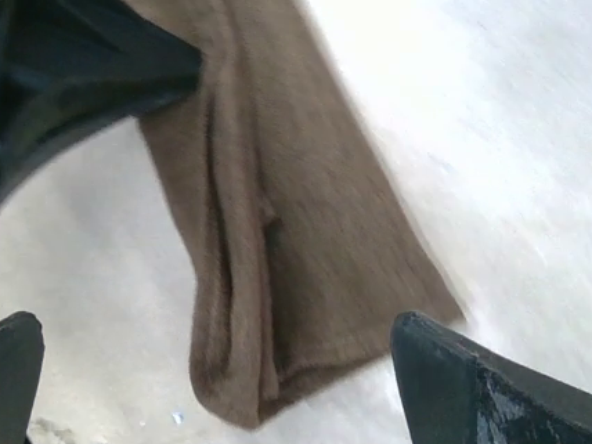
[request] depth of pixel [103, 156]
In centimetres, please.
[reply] 27.6
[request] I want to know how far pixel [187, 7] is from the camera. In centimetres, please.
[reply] 24.3
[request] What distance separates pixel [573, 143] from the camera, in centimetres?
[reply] 20.0
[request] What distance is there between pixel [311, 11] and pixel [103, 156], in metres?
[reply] 0.116
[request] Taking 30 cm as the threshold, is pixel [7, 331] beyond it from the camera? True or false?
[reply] false
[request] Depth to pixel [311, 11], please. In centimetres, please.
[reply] 23.2
